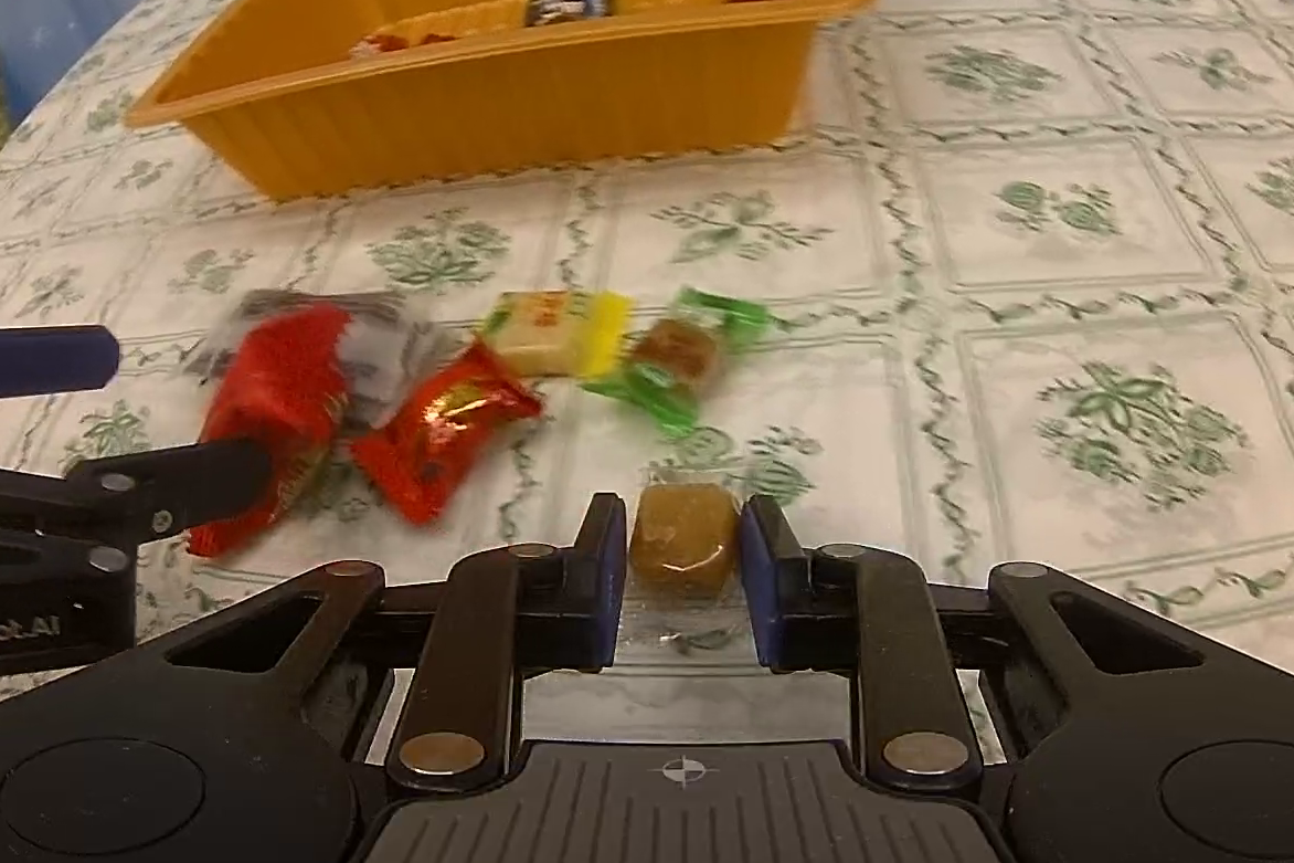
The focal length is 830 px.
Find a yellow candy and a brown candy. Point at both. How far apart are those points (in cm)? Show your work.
Yellow candy: at (553, 333), depth ≈ 21.6 cm
Brown candy: at (682, 537), depth ≈ 13.1 cm
Gap across the image ≈ 4.6 cm
Depth gap = 21.6 - 13.1 = 8.5 cm
Straight-line distance = √(gap across the image² + depth gap²) = √(4.6² + 8.5²) = 9.7 cm
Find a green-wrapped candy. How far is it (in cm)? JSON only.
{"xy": [680, 355], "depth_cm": 20.1}
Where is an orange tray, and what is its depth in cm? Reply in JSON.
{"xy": [509, 117], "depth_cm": 26.8}
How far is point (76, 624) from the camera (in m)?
0.093
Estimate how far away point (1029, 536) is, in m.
0.163
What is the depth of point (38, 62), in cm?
92.7
